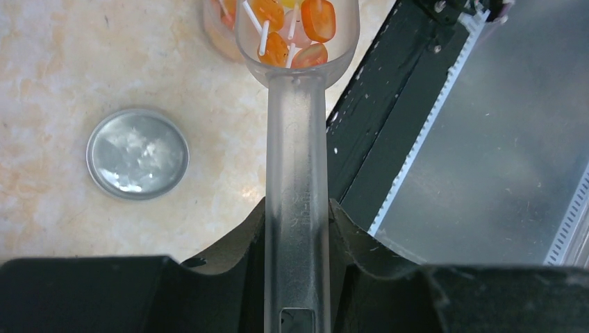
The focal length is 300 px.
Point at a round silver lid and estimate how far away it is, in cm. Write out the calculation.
Pixel: (137, 147)
Edge pixels: (137, 109), (137, 200)
Size in pixels = 200 - 109 = 91 px
Physical size ≈ 8.6 cm
Depth = focal length · physical size / size in pixels = 300 · 8.6 / 91 = 28.4 cm
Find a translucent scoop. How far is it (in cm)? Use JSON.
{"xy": [297, 242], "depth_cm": 11.3}
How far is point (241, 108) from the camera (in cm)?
31.6
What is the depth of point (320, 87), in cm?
13.1
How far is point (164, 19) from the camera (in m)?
0.284
